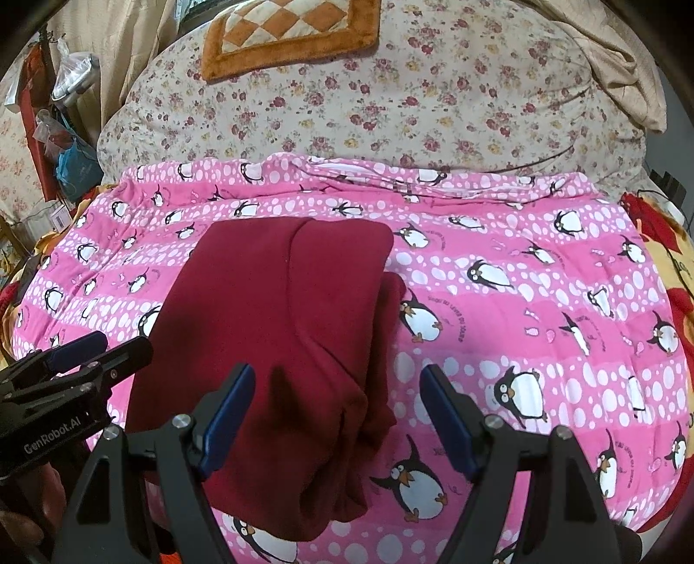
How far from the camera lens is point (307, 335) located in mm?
148

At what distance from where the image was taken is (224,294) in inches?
7.49

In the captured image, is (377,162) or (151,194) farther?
(151,194)

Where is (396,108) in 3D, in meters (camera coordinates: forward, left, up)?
(0.390, -0.113, 0.345)

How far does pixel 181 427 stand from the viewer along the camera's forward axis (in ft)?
0.215

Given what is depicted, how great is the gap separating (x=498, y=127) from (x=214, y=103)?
0.597 meters

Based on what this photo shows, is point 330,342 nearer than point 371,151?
Yes

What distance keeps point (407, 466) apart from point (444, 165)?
42.4 centimetres

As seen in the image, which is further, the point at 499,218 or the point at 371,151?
the point at 371,151

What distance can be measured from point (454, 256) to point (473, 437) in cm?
25.7

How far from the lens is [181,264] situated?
1.109 feet

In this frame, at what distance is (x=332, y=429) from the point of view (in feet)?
0.400

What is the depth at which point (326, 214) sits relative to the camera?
0.400 meters

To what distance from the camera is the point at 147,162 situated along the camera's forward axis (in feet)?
1.682

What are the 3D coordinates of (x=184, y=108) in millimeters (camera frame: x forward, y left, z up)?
(459, 377, 469)

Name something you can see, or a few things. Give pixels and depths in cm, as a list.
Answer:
- garment (276,330): 16.0 cm

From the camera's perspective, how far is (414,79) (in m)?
0.360

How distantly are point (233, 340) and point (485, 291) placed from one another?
23.2 cm
